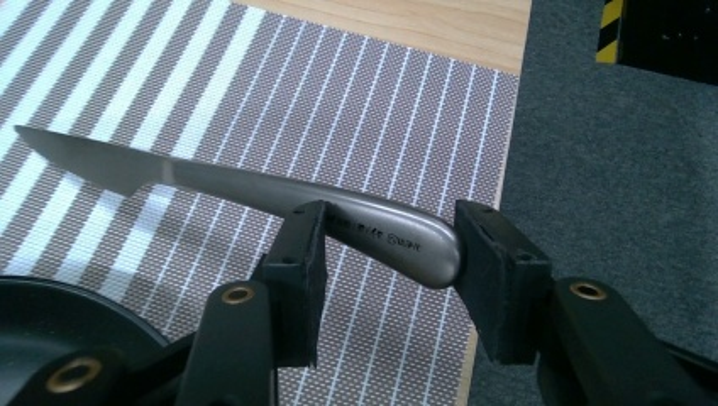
(1) The spot at pixel (178, 269) is how far from the camera?
Solution: around 16.8 cm
(2) The knife seen at (254, 192) is how far from the camera?
Solution: around 12.9 cm
(3) The spot at pixel (214, 49) is how far from the camera?
Solution: around 20.9 cm
(4) The spot at pixel (556, 224) is how far from the camera?
Solution: around 85.4 cm
(5) The spot at pixel (176, 310) is how far from the camera?
Solution: around 16.2 cm
